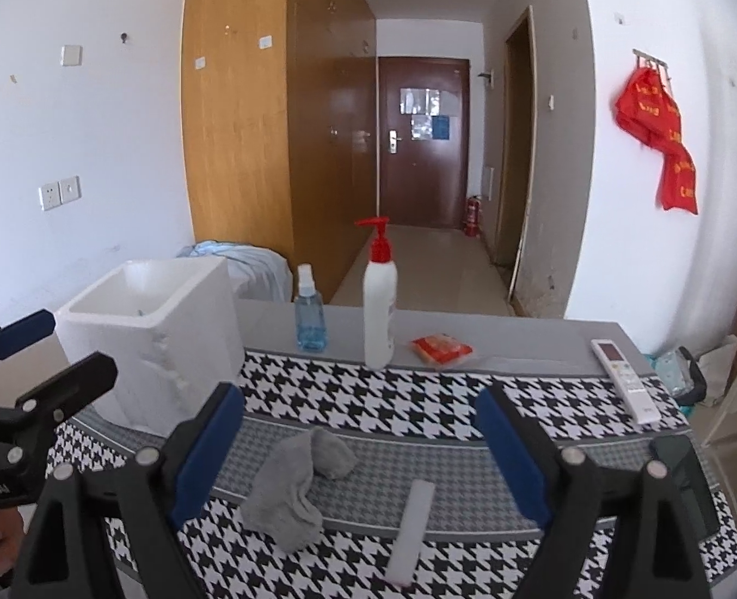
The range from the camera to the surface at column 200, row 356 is 0.32 meters.
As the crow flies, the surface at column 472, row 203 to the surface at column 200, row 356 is 3.64 meters.
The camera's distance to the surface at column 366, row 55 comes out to 2.58 meters.
